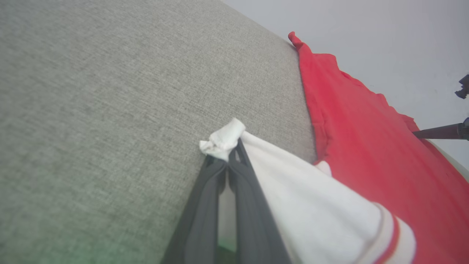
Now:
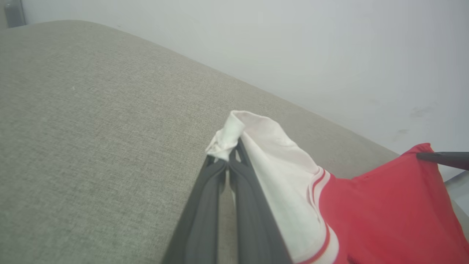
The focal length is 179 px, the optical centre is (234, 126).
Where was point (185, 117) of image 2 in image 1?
[223, 67]
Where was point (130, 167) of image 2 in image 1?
[134, 129]
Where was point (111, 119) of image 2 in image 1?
[111, 49]
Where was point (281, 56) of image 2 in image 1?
[333, 17]
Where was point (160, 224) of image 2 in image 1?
hidden
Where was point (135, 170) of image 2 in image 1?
[142, 137]
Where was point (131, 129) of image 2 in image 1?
[141, 68]
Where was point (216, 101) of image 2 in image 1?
[262, 53]
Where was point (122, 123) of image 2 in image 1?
[128, 57]
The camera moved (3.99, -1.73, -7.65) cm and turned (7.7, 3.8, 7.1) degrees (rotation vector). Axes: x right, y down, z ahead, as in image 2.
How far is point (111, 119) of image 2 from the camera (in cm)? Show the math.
In image 1: (111, 49)
Lens distortion: small
Corrected for the turn = (111, 49) rotated by (-7.7, -3.8, -7.1) degrees = (91, 89)
Parallax in y = 89 − 119 = -30 px
Pixels from centre = 89 − 126 = -37 px
Depth = (focal length × move down − pixels from centre × move ahead) ÷ parallax = (179 × (-1.73) − (-37) × (-7.65)) ÷ (-30) = (-309.67 − 283.05) ÷ (-30) = -592.72 ÷ (-30) = 19.8 cm
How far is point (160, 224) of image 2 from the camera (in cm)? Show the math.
In image 1: hidden, so can't triangulate
Estimated depth ≈ 14.3 cm
